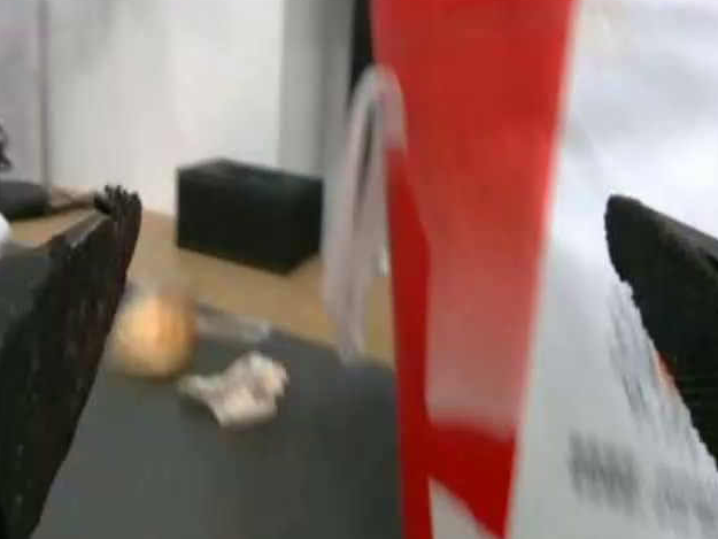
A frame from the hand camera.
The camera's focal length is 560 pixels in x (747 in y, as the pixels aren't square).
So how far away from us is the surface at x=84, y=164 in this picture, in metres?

It's roughly 1.088 metres from the lens.

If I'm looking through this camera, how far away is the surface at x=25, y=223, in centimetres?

The camera is 88.8 centimetres from the surface at x=25, y=223.

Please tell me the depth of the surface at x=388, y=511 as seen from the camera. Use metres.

0.419 metres or so.

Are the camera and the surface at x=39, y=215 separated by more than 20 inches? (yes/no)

yes

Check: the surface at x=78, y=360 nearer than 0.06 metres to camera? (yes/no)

no

